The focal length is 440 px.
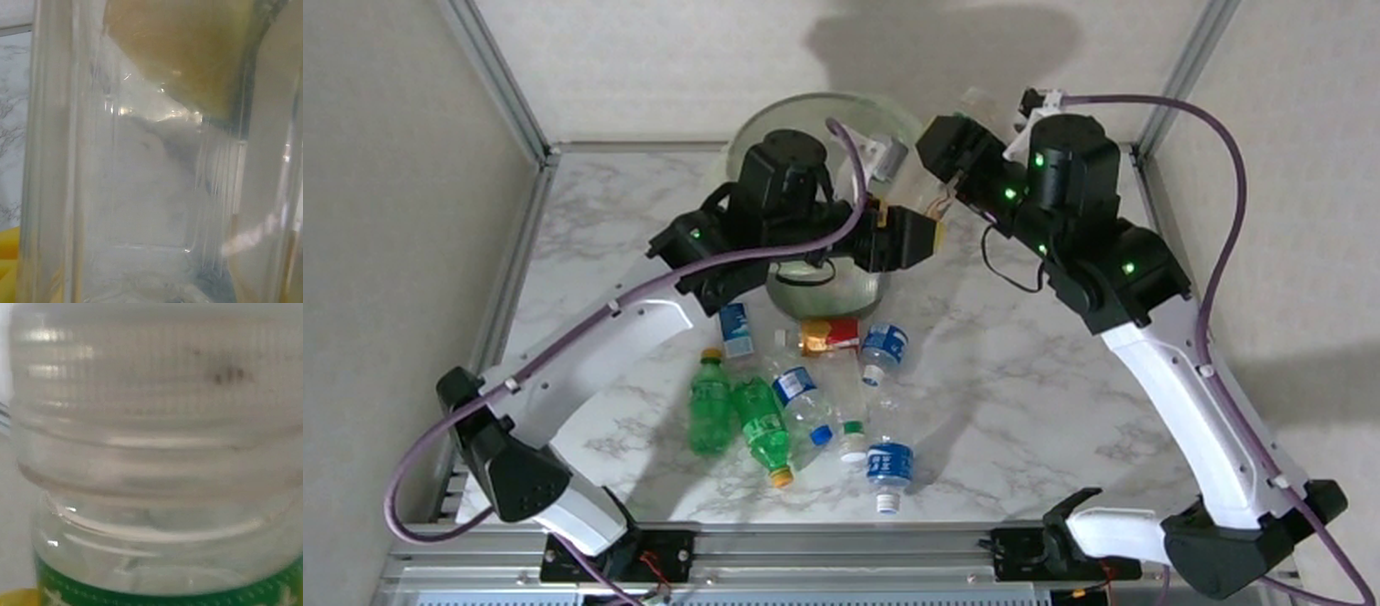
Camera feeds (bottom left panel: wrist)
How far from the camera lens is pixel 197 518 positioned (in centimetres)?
8.9

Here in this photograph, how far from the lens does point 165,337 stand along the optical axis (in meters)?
0.094

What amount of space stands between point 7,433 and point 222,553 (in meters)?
0.845

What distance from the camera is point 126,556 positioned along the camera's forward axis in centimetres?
8.3

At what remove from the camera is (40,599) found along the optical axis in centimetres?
8.7

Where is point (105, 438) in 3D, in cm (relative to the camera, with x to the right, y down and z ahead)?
(-1.0, -0.4, 9.6)

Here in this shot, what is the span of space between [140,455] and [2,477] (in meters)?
0.808

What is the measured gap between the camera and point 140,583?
0.253 ft

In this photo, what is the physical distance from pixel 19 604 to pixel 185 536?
34 millimetres

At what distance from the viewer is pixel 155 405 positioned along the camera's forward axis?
94 mm

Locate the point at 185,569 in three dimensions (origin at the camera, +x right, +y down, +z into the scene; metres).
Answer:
(0.006, 0.021, 0.080)

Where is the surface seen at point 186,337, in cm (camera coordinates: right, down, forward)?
(0.8, -2.6, 9.5)

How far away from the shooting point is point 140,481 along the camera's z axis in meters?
0.091

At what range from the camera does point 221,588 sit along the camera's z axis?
7.7cm

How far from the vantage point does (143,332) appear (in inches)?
3.72

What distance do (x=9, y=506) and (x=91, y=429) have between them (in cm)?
79.0

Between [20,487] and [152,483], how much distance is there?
81.7 centimetres
